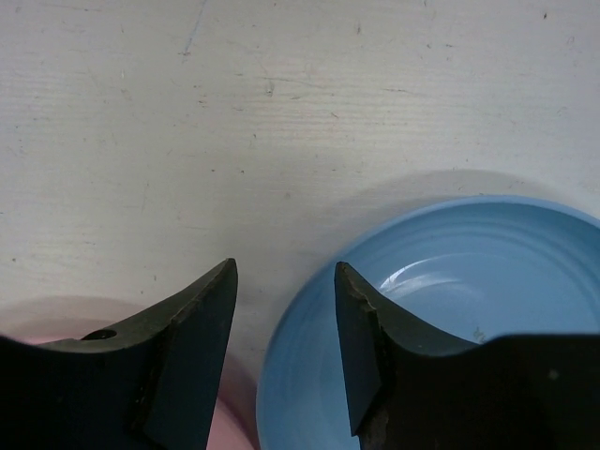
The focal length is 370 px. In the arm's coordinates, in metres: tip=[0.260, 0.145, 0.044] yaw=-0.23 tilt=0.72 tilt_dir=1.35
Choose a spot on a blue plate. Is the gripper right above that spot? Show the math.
Blue plate: at (486, 267)
Spot straight below the gripper: (288, 254)
Gap right in the image ≈ 0.096 m
Gap up in the image ≈ -0.005 m
Image right, in the arm's axes = (cos(yaw), sin(yaw)) = (cos(-0.23), sin(-0.23)) = (0.974, -0.228)
Image up, in the arm's axes = (-sin(yaw), cos(yaw)) = (0.228, 0.974)
Move = gap right * image right + gap up * image up = 0.096 * (0.974, -0.228) + (-0.005) * (0.228, 0.974) = (0.092, -0.027) m
Target = tip + move = (0.260, 0.145) + (0.092, -0.027) = (0.352, 0.118) m
Distance to move = sqrt(0.092^2 + (-0.027)^2) = 0.096 m
Lined up (within 0.02 m)? 0.096 >= 0.02, so no
